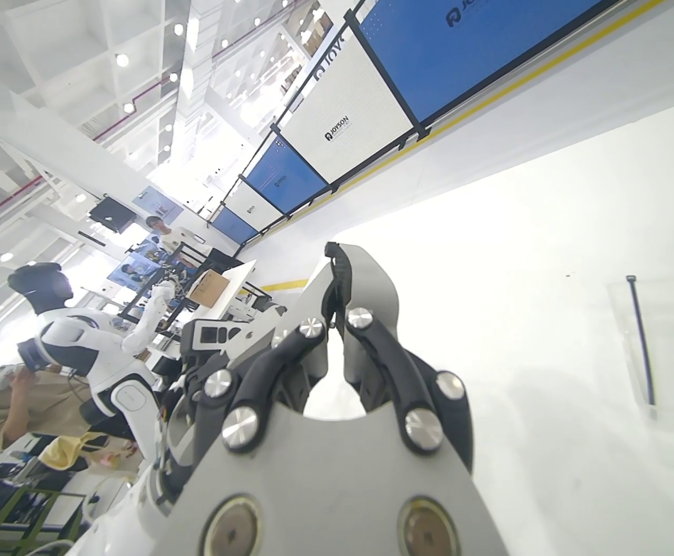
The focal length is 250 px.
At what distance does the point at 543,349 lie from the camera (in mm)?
227

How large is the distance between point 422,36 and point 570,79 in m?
1.03

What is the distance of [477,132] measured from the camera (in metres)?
1.68

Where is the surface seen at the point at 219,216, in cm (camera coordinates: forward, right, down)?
(498.1, -252.5, -105.1)

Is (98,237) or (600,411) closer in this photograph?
(600,411)

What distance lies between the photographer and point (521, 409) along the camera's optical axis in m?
0.21

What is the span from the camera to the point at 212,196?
5.01m

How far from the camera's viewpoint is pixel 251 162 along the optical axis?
11.338ft

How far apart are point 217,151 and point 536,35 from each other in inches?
200.96

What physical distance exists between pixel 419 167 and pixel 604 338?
6.697 feet

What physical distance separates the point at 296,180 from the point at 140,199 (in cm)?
277.5

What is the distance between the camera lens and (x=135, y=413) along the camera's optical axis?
1.43m

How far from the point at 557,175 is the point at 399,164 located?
7.021 feet

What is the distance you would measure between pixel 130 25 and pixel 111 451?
4966mm

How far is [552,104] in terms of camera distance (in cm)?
133.9

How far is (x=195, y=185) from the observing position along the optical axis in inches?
192.35

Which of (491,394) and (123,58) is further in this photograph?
(123,58)

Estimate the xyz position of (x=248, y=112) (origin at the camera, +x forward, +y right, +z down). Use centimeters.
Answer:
(463.1, -178.5, -302.4)

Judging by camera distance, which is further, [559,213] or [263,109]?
[263,109]

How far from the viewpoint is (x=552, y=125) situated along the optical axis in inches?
49.64

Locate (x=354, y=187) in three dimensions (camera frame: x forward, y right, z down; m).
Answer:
(2.738, 0.175, -0.905)

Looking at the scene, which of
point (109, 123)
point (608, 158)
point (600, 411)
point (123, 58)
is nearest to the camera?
point (600, 411)

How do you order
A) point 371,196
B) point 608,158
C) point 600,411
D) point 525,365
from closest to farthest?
point 600,411, point 525,365, point 608,158, point 371,196
